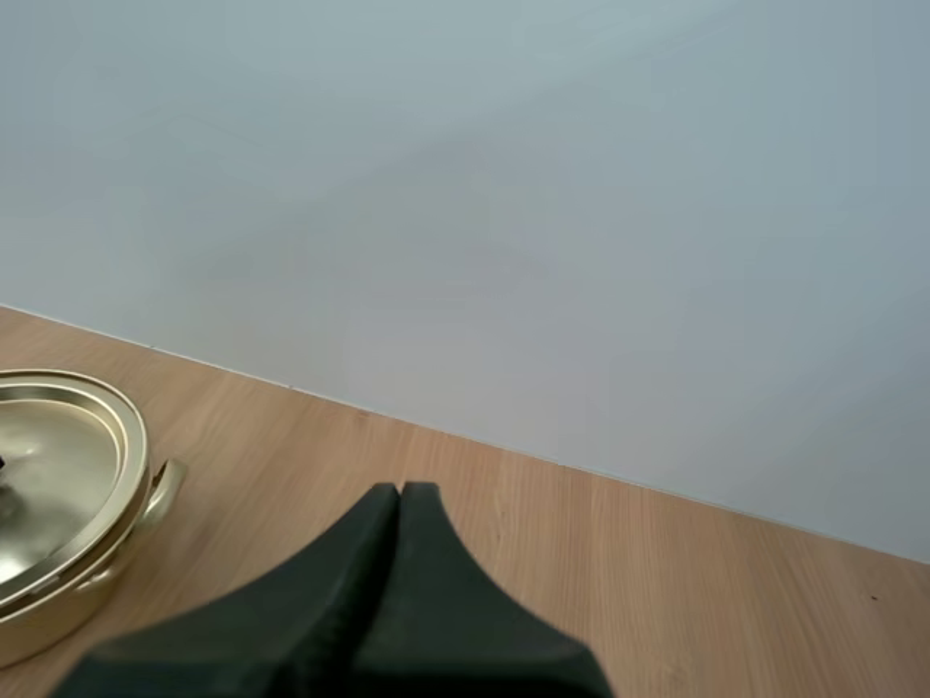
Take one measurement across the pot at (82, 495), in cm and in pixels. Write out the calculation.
Physical span ≈ 14.8 cm
Opposite edges: (92, 614), (93, 378)
Span in pixels = √((93 − 92)² + (614 − 378)²) = 236 px
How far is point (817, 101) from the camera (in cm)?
31.8
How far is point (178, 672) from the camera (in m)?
0.043
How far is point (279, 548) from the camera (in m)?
0.384
